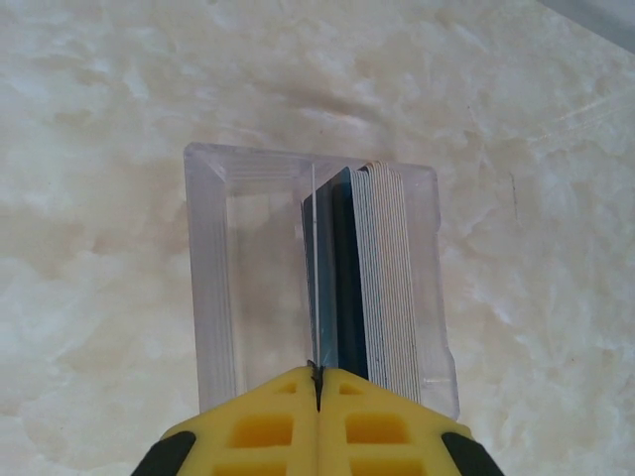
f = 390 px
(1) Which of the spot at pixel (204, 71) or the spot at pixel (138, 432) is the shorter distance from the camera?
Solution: The closer one is the spot at pixel (138, 432).
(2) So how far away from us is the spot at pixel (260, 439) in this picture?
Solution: I'd say 0.072 metres.
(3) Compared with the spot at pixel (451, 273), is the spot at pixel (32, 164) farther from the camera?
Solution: No
